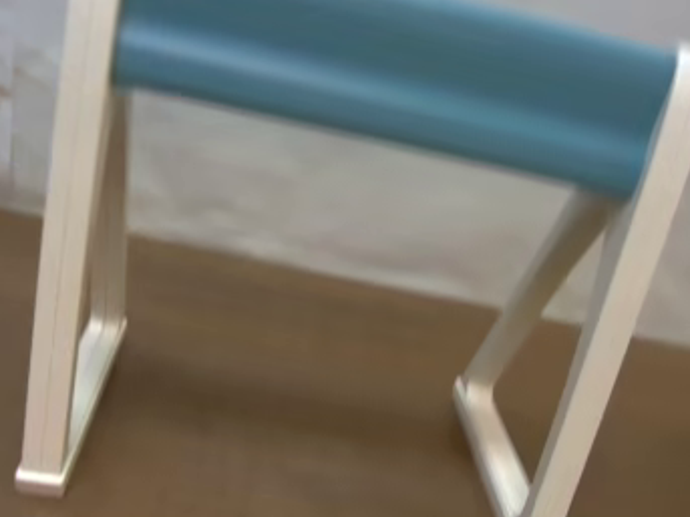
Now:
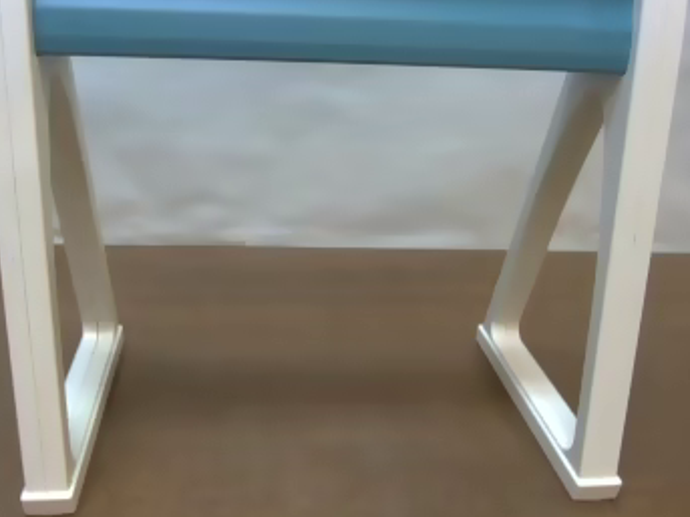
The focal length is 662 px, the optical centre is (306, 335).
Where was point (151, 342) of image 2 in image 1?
[151, 339]
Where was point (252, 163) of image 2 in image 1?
[274, 182]
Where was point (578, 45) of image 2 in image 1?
[595, 167]
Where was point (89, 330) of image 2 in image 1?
[96, 321]
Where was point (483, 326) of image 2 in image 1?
[460, 382]
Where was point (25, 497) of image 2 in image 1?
[19, 475]
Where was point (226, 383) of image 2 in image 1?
[216, 394]
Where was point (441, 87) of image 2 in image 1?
hidden
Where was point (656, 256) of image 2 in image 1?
[633, 343]
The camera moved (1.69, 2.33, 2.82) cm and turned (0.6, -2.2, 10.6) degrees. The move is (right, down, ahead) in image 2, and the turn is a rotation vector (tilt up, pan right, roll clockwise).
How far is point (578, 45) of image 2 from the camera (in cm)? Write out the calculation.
Match in image 1: (595, 167)
Lens distortion: small
Without the rotation = (595, 167) rotated by (-0.6, 2.2, -10.6) degrees = (589, 118)
Shift in y = 118 − 45 = 73 px
Pixels from centre = 118 − 335 = -217 px
Depth = (focal length × move down − pixels from centre × move ahead) ÷ shift = (662 × 2.33 − (-217) × 2.82) ÷ 73 = (1542.46 − (-611.94)) ÷ 73 = 2154.4 ÷ 73 = 29.5 cm
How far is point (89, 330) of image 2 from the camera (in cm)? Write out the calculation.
Match in image 1: (96, 321)
Lens distortion: small
Without the rotation = (96, 321) rotated by (-0.6, 2.2, -10.6) degrees = (125, 364)
Shift in x = 125 − 89 = 36 px
Pixels from centre = 125 − 306 = -181 px
Depth = (focal length × move right − pixels from centre × move ahead) ÷ shift = (662 × 1.69 − (-181) × 2.82) ÷ 36 = (1118.78 − (-510.42)) ÷ 36 = 1629.2 ÷ 36 = 45.3 cm
